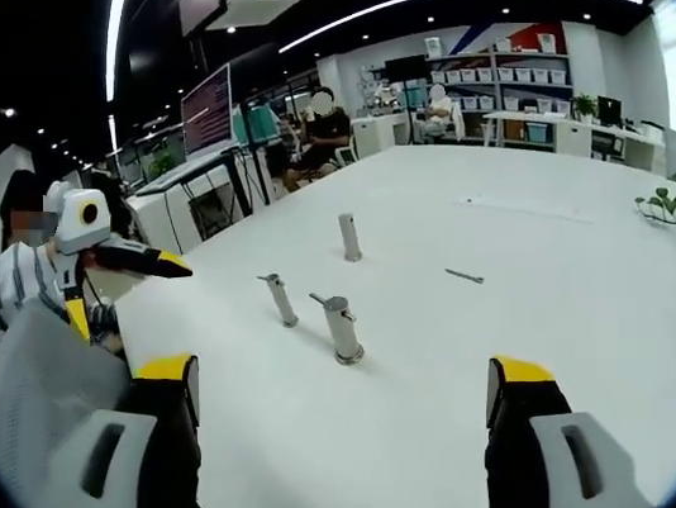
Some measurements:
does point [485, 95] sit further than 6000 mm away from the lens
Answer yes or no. No
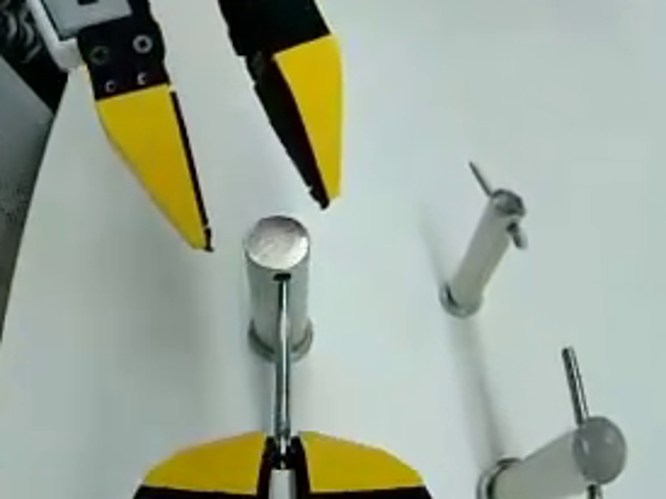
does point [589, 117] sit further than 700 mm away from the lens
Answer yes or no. No
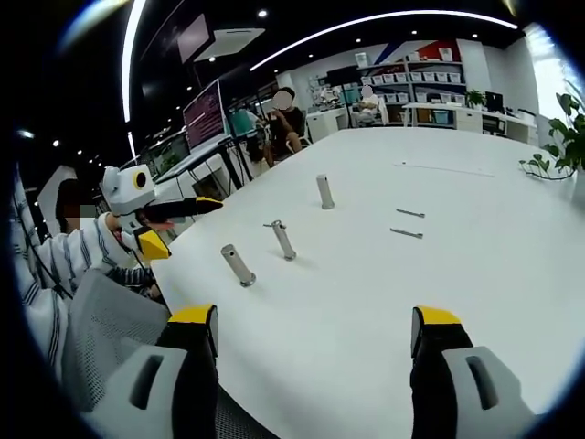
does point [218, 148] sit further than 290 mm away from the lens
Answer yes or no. Yes
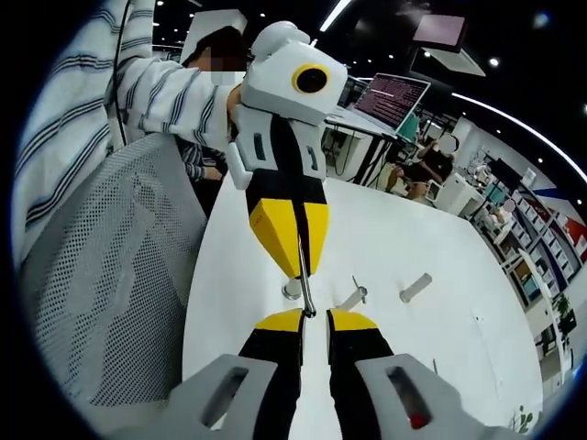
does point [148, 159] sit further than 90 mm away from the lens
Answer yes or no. Yes
